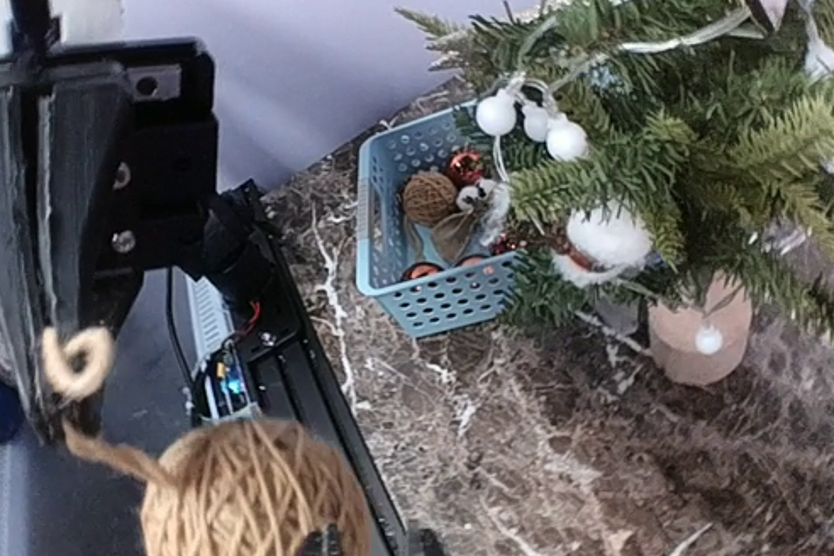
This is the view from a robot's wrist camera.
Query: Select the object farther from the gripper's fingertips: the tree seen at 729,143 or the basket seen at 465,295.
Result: basket
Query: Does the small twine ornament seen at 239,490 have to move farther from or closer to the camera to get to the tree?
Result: farther
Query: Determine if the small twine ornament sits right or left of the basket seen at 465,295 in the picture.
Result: left
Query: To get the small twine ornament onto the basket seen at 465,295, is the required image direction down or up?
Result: up
